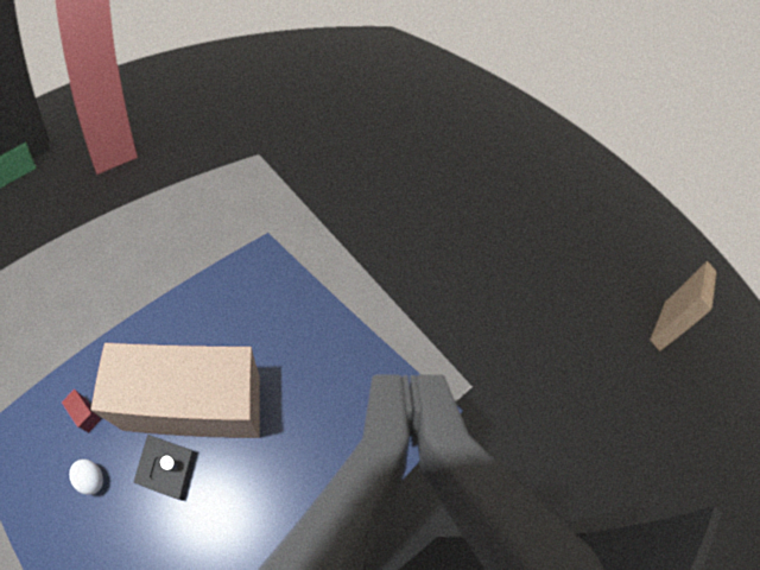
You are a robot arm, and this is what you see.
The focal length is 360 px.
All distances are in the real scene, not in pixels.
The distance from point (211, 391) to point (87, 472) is 196 millimetres.
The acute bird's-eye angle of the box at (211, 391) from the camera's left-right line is 8°.
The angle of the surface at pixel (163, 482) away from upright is 89°.
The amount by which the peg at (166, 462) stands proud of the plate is 24 millimetres.
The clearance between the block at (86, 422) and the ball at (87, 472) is 40 millimetres.
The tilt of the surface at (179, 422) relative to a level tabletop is 89°.
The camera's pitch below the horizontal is 51°.
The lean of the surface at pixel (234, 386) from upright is 90°.
